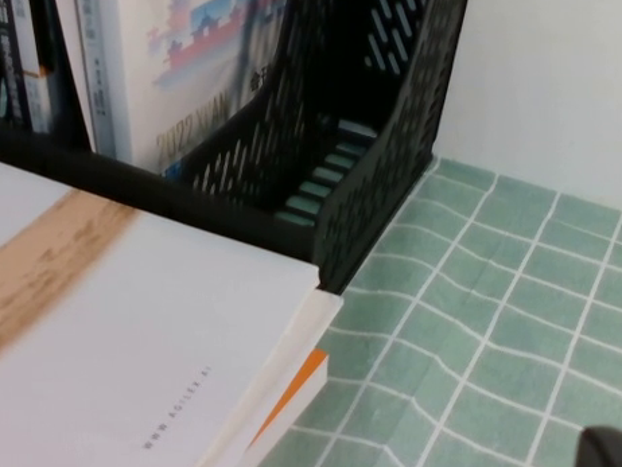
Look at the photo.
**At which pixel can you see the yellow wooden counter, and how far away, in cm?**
yellow wooden counter not visible

**Give a pixel on the green-checked counter, and its distance along the optical axis in cm.**
[554, 315], 50.7 cm

